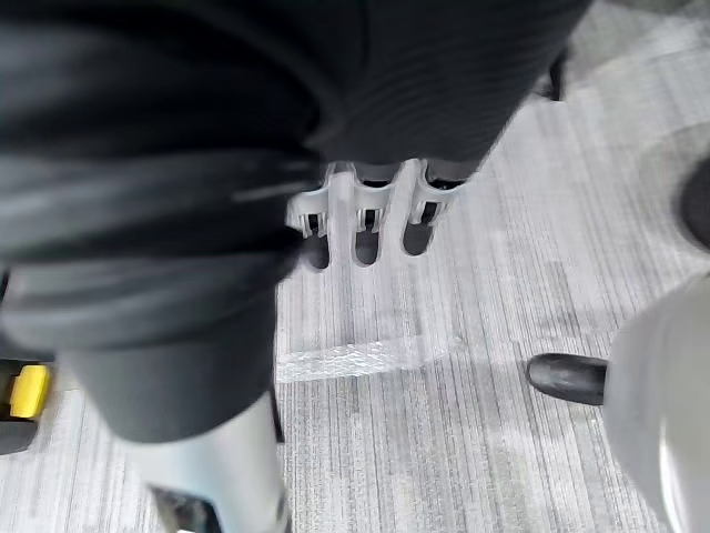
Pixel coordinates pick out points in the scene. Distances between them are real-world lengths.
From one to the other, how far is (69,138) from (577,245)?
0.674m

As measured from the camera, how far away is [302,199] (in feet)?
0.378

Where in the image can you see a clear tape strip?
(355, 359)

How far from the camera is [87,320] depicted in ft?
0.134

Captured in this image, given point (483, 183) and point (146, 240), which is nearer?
point (146, 240)

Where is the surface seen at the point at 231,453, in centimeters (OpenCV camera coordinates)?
(-1.8, 2.8, 5.4)

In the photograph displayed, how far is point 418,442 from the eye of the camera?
1.777 feet

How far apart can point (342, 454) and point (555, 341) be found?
0.393 metres

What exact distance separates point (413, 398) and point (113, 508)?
64.0 cm

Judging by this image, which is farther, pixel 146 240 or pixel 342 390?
pixel 342 390

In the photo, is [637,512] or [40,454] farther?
[40,454]

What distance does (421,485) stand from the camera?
1.718ft

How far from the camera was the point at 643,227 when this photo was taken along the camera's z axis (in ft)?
1.778

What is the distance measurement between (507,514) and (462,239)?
43.7 cm

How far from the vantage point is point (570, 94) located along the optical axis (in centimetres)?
65.5

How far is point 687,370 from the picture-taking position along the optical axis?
181 mm

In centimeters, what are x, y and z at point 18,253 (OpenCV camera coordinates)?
(-3.8, -0.3, 3.8)

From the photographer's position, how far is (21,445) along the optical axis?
30.86 inches
